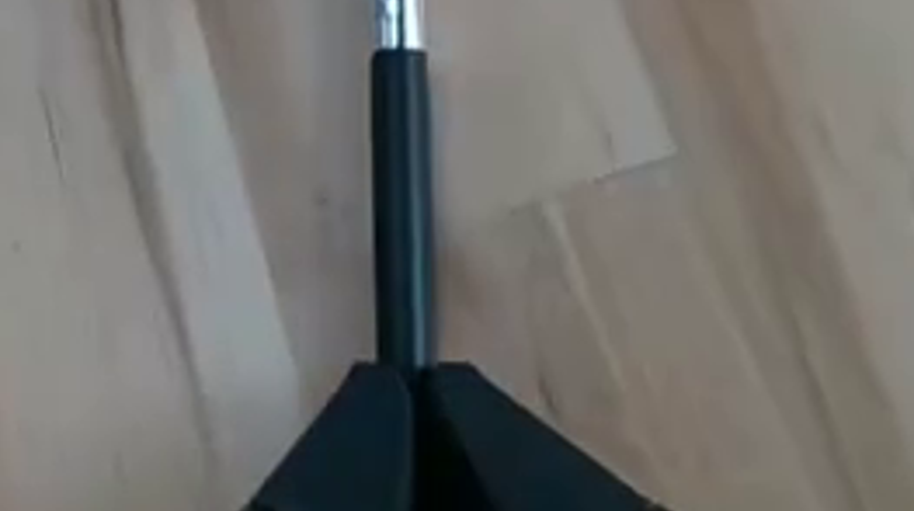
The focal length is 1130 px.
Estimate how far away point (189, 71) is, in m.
0.106
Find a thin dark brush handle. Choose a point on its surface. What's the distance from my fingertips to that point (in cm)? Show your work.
Where the fingertips would meet: pixel (429, 403), depth ≈ 10.9 cm
Thin dark brush handle: pixel (404, 67), depth ≈ 10.1 cm
Forward = object depth − fingertip depth = 10.1 − 10.9 = -0.8 cm
Right of the fingertips ≈ -0.3 cm
Down from the fingertips ≈ -3.2 cm
Distance = √(forward² + right² + down²) = √((-0.8)² + (-0.3)² + (-3.2)²) = 3.3 cm
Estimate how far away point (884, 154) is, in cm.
9.6
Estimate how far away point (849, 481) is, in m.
0.091
